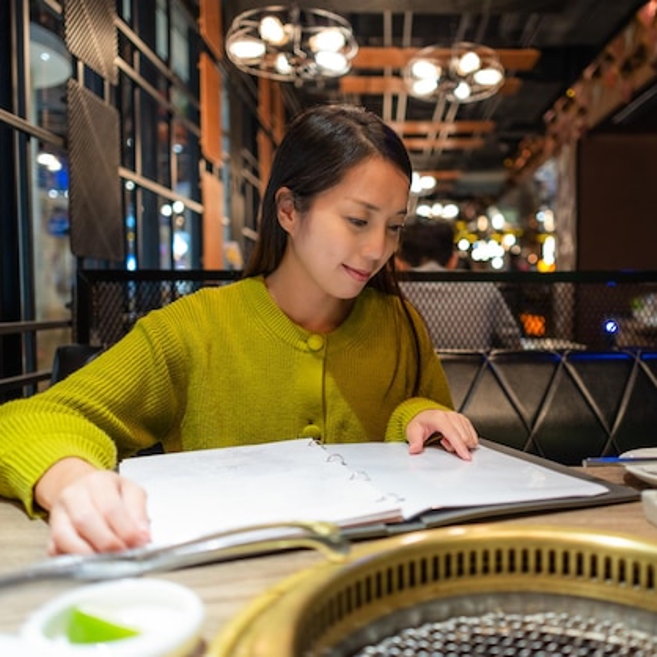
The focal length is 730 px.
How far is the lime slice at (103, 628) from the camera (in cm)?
51.9
